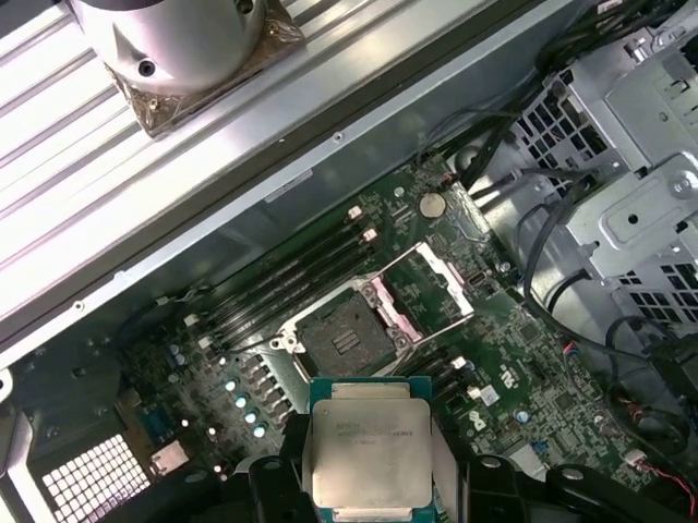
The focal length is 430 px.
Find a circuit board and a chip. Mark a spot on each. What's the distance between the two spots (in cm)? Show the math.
Circuit board: pixel (515, 402), depth ≈ 32.9 cm
Chip: pixel (345, 340), depth ≈ 33.1 cm
Difference in the image plane ≈ 13.8 cm
Depth difference = 33.1 - 32.9 = 0.2 cm
Straight-line distance = √(difference in the image plane² + depth difference²) = √(13.8² + 0.2²) = 13.8 cm
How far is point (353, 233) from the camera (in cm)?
33.5
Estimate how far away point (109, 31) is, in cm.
30.6
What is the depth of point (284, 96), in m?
0.375
